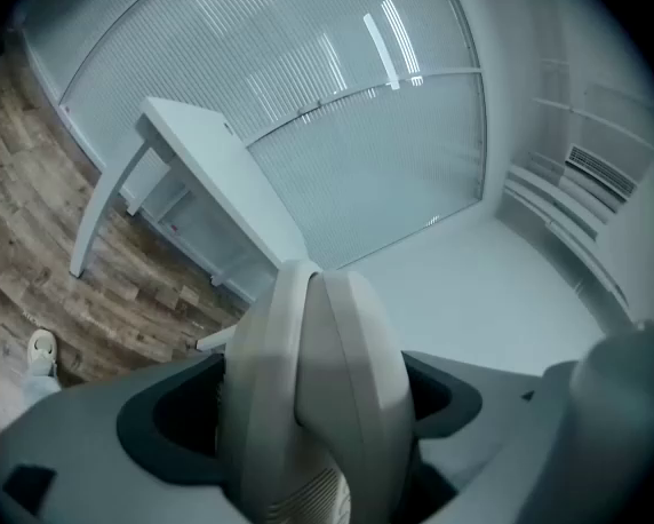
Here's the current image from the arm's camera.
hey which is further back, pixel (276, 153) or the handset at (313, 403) pixel (276, 153)
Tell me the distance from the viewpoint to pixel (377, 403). 4.9 cm
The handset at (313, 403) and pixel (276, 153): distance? 103.4 cm
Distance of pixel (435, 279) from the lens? 119.4 cm
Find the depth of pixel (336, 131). 81.6 cm
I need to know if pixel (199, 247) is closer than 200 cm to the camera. yes
